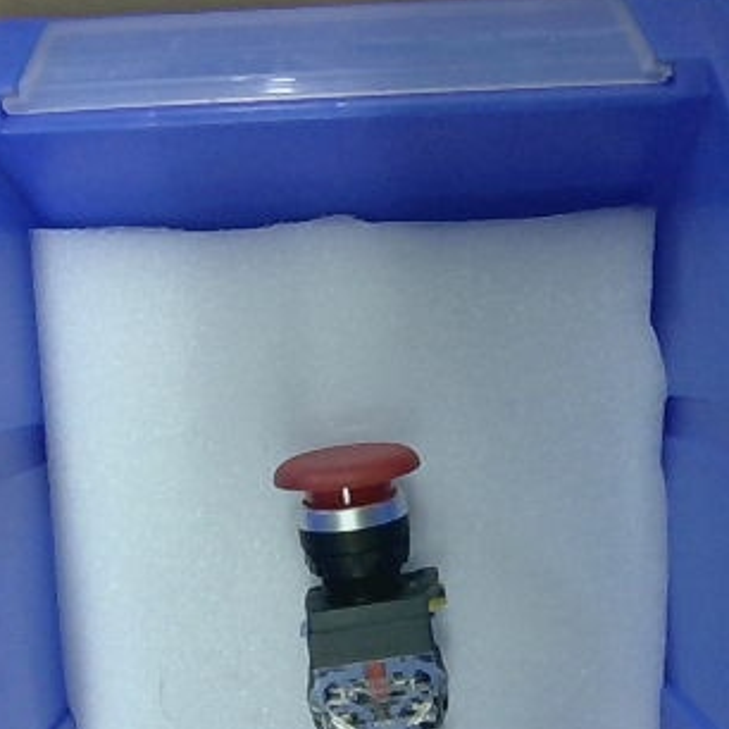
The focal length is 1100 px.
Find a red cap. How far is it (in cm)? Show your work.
Pixel: (356, 472)
Edges: (275, 485), (414, 467)
Span in the image = √((414 − 275)² + (485 − 467)²) = 140 px
True span ≈ 3.6 cm
Distance from the camera = focal length × true span ÷ span in the image = 1100 × 3.6 ÷ 140 = 28.3 cm
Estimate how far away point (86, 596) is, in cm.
31.4
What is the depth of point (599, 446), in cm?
30.6
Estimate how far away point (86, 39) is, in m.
0.27
